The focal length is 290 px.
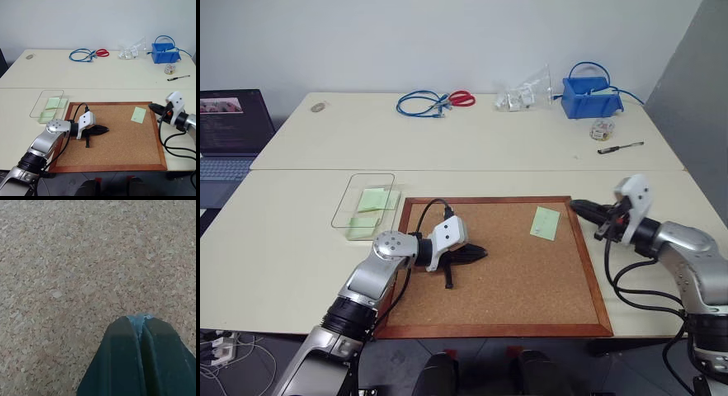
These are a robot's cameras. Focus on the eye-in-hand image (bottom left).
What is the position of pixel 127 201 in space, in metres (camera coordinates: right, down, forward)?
(0.015, -0.050, 0.148)

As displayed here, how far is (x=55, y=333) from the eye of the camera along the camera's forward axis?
10.8 centimetres

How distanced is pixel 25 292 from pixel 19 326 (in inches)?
0.61

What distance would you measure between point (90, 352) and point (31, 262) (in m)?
0.051

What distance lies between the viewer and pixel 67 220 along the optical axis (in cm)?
14.1

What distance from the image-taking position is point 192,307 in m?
0.111

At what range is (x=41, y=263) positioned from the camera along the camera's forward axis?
12.7cm

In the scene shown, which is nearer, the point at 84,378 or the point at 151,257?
the point at 84,378

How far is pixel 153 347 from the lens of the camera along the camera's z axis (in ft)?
0.258

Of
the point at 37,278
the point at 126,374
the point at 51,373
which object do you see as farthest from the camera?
the point at 37,278

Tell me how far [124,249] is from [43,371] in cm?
6.3

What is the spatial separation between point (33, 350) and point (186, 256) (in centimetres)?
7.5

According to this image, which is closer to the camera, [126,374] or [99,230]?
[126,374]

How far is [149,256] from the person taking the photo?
0.126 metres

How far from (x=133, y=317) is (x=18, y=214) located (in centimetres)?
8.1

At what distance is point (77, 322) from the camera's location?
11.0cm

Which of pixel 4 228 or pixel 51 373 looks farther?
pixel 4 228

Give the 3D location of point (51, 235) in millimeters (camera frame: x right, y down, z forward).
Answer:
(-22, -30, 136)

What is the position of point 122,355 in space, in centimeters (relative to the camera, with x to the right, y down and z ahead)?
(0.7, 1.5, 7.6)

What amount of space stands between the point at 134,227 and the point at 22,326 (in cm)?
6.9

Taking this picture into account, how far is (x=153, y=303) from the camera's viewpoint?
113mm

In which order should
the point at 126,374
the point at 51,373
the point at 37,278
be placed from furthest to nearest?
1. the point at 37,278
2. the point at 51,373
3. the point at 126,374

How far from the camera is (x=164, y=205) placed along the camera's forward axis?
14.5 cm
